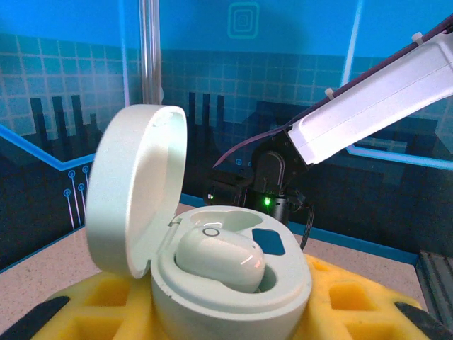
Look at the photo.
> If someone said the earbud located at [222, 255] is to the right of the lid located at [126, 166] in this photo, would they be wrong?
no
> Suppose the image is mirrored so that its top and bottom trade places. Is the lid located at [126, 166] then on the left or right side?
left
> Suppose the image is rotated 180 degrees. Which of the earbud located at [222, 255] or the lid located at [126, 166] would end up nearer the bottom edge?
the lid
